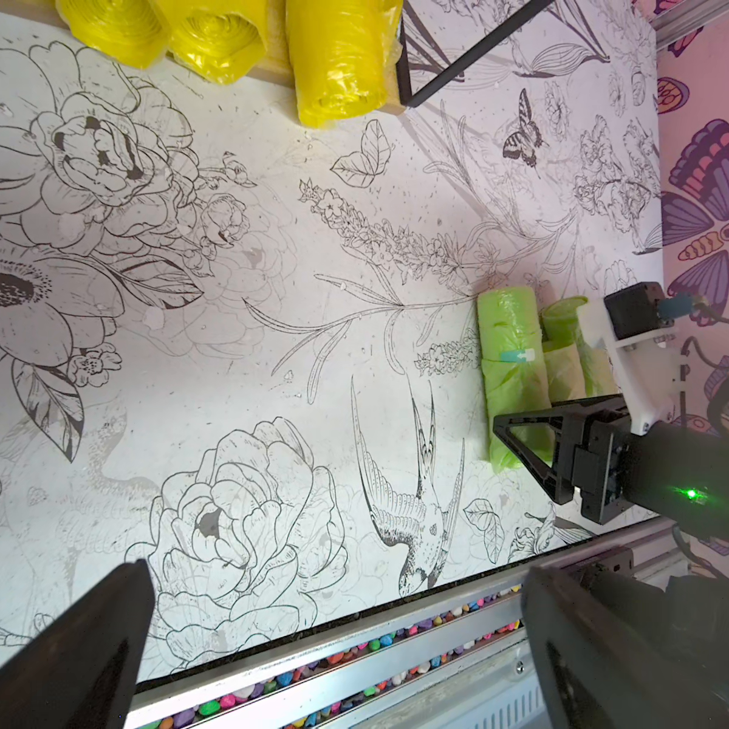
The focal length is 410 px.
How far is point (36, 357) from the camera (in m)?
0.198
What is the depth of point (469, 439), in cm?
36.6
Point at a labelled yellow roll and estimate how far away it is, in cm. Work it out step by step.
Position in the image: (115, 26)
Opposite edges: (72, 34), (169, 34)
Size in pixels = 169 - 72 = 97 px
True size: about 4.7 cm
Distance from the camera = focal length * true size / size in pixels = 410 * 4.7 / 97 = 19.9 cm
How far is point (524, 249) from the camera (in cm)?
43.1
